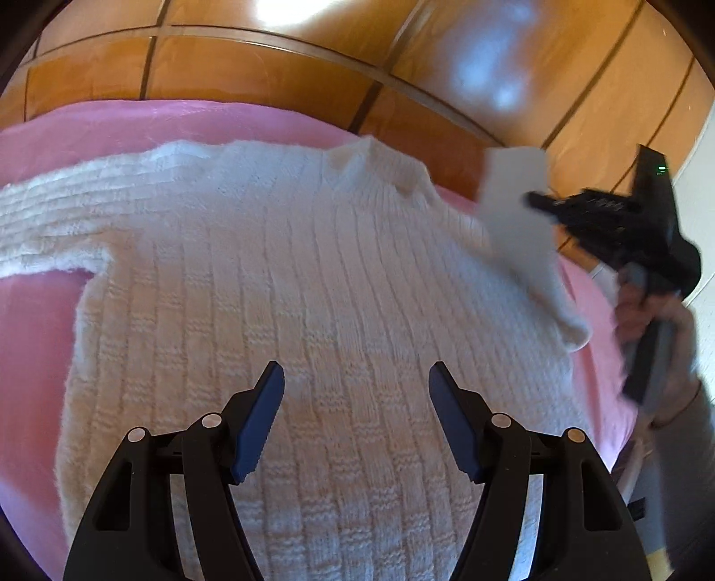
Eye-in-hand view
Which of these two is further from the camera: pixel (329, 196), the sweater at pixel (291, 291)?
Of pixel (329, 196) and the sweater at pixel (291, 291), the more distant from the viewpoint is pixel (329, 196).
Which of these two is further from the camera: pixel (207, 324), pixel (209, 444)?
Of pixel (207, 324) and pixel (209, 444), the more distant from the viewpoint is pixel (207, 324).
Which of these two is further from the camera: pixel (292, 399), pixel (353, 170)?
Of pixel (292, 399) and pixel (353, 170), the more distant from the viewpoint is pixel (353, 170).
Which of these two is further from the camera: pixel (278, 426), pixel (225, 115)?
Of pixel (278, 426) and pixel (225, 115), the more distant from the viewpoint is pixel (225, 115).
